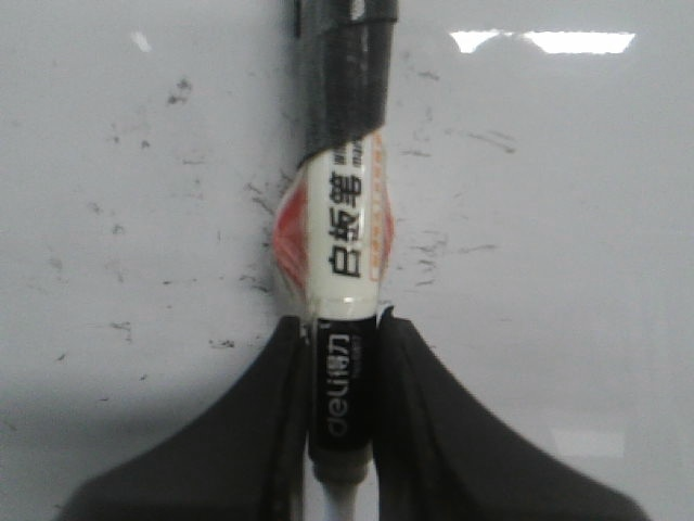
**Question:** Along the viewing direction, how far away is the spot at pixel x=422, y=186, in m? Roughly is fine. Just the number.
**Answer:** 0.13

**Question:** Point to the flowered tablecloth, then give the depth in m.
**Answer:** no flowered tablecloth in this image

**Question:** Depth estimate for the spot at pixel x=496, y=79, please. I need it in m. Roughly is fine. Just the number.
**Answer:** 0.12

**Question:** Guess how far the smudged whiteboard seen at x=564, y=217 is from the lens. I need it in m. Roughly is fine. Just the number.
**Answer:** 0.13

